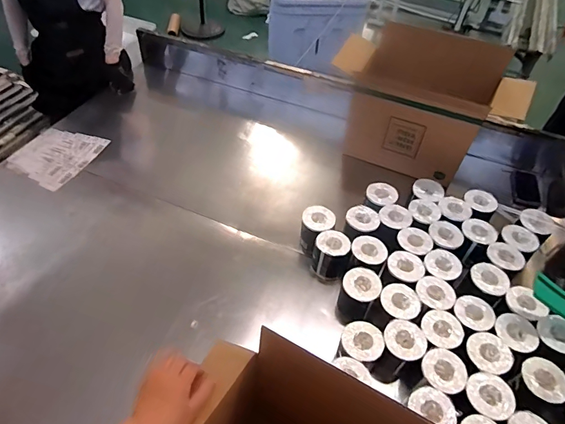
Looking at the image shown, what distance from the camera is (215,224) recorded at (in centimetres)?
117.2

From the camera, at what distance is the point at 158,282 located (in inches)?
43.45

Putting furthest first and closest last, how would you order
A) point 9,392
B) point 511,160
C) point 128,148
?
point 128,148, point 511,160, point 9,392

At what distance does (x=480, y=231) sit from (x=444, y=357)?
395 mm

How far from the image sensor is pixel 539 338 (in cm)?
90.9

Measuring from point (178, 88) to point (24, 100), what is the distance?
0.750 meters

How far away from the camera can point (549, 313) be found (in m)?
0.948

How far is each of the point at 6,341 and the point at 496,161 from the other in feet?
5.368

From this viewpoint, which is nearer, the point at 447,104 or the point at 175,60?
the point at 447,104

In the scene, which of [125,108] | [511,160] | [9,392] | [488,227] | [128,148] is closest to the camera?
[9,392]

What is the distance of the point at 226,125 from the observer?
4.806 ft

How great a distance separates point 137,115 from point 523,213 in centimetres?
166.8

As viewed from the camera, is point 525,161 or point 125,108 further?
point 125,108

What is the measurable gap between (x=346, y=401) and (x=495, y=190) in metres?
1.022

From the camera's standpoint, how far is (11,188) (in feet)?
4.110

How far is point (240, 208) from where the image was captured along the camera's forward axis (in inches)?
52.36

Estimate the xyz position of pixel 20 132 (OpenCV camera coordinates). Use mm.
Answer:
(-1217, -369, 1789)

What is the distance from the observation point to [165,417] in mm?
526

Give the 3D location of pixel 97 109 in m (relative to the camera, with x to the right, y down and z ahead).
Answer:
(-0.779, -0.432, 1.632)

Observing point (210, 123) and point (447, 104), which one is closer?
point (447, 104)

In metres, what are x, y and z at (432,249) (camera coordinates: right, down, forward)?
(0.400, 0.100, 1.073)

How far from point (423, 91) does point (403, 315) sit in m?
0.659

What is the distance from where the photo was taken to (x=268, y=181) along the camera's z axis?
1.334m
